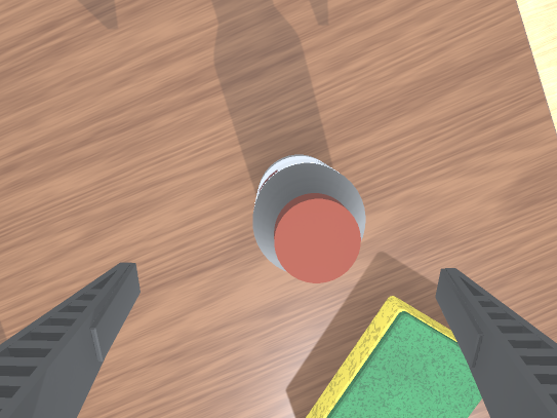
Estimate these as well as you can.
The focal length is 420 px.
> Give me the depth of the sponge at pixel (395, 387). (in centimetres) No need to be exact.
24 centimetres
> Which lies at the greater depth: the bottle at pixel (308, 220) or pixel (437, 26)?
pixel (437, 26)
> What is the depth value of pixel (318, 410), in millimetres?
261 millimetres
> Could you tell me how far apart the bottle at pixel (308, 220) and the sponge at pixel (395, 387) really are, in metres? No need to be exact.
0.15 metres
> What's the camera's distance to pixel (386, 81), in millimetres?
235 millimetres
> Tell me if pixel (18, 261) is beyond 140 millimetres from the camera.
yep
